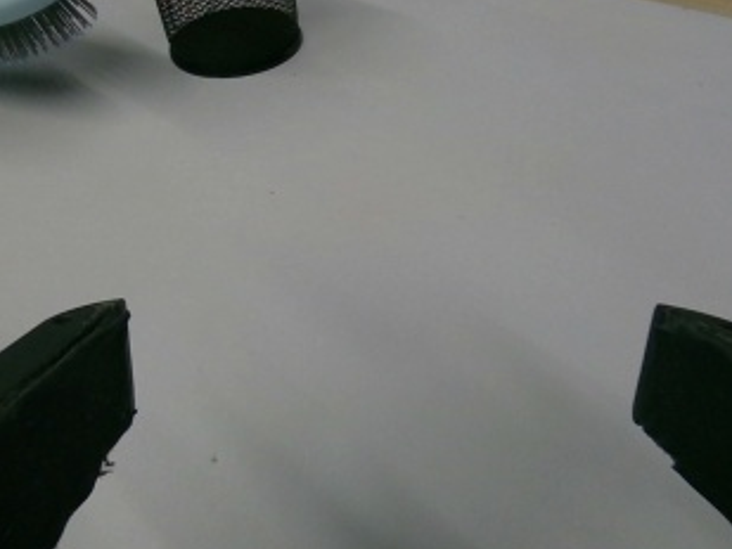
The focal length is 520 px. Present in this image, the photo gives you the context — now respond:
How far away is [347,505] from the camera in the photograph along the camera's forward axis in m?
0.143

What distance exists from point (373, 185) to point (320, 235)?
37 millimetres

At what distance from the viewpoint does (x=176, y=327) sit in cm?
18.3

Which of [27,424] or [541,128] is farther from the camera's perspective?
[541,128]

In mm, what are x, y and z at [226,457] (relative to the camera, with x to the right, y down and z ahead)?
(-42, 55, 152)

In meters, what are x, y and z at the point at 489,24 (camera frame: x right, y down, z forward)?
(0.076, -0.156, 0.326)

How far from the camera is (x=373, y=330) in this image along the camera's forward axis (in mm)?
181

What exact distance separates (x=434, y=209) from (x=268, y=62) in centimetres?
15.5

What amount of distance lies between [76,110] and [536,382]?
277 mm

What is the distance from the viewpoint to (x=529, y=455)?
15.1cm

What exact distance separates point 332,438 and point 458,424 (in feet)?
0.125

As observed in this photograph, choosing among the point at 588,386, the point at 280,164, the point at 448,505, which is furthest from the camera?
the point at 280,164

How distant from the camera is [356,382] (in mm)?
168

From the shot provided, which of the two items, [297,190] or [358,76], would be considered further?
[358,76]

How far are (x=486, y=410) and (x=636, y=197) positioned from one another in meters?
0.121

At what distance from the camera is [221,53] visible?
0.960ft

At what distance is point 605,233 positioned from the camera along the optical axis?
0.208m

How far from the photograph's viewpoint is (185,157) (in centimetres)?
24.9

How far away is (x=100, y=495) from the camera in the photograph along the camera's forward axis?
14.5 centimetres

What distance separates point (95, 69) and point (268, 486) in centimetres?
28.6

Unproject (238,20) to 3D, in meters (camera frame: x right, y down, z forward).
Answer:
(-0.073, -0.144, 0.286)

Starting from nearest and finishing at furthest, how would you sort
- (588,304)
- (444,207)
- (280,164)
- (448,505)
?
(448,505) < (588,304) < (444,207) < (280,164)

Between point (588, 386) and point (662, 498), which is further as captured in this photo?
point (588, 386)
